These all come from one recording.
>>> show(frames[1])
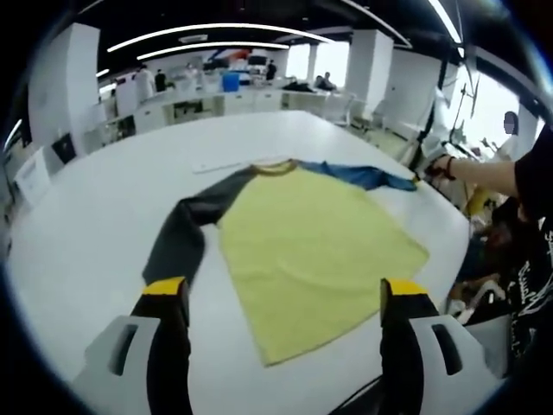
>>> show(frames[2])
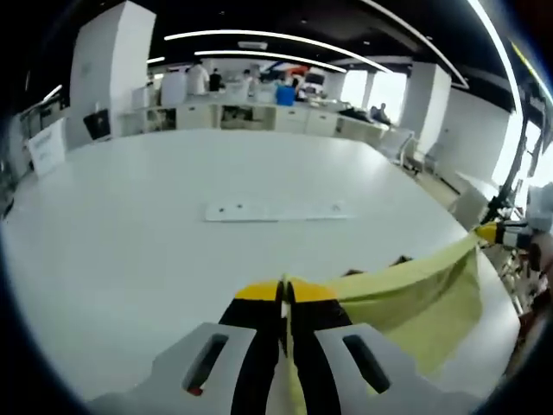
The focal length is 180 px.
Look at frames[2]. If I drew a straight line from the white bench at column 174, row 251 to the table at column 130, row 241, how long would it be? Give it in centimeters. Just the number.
9.1
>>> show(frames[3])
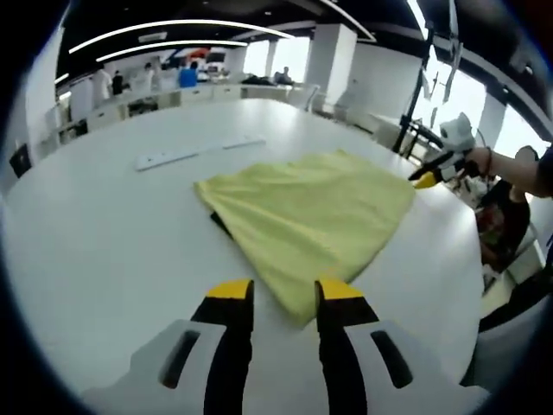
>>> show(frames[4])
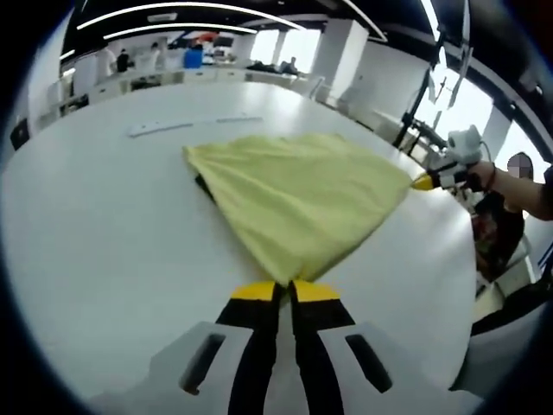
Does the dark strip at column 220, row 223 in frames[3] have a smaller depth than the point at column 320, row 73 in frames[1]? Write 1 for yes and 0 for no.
1
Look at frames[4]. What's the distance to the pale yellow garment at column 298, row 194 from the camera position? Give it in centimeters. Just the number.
20.3
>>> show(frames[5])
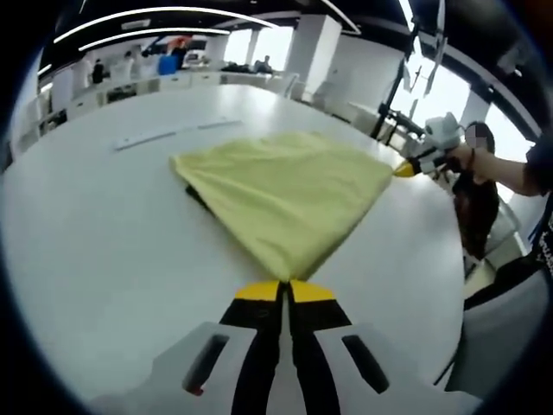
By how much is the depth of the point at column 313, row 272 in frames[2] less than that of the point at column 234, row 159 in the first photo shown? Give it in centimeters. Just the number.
28.6
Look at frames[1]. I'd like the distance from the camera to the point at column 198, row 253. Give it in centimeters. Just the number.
27.1
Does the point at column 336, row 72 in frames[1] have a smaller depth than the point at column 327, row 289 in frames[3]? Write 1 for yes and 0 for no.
0
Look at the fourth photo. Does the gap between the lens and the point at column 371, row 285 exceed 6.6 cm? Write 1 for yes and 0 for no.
1
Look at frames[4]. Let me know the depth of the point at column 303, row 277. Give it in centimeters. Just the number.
12.8
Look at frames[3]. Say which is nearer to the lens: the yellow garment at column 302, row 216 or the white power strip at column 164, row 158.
yellow garment
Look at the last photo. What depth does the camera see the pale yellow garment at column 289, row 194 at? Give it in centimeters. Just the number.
21.6
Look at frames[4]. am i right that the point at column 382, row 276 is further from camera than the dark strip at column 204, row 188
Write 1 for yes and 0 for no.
0
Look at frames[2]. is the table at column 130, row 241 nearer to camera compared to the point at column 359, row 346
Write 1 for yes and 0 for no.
0
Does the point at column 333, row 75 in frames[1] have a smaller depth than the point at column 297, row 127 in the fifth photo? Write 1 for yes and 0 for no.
0
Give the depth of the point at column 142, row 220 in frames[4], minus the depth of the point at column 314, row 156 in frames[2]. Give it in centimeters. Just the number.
-46.2
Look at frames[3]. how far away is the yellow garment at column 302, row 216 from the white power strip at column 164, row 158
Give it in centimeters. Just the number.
27.5
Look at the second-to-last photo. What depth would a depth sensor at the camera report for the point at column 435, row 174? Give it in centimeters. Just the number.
27.2
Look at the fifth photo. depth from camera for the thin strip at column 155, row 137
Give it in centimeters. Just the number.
26.0
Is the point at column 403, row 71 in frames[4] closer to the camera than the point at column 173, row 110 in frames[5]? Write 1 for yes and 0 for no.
0
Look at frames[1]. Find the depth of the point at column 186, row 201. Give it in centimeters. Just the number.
32.8
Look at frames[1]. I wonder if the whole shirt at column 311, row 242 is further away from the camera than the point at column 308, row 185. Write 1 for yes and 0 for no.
0
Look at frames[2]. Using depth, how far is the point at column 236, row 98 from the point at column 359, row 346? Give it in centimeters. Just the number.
217.5
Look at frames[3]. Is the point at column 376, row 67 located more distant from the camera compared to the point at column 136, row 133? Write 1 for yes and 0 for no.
1
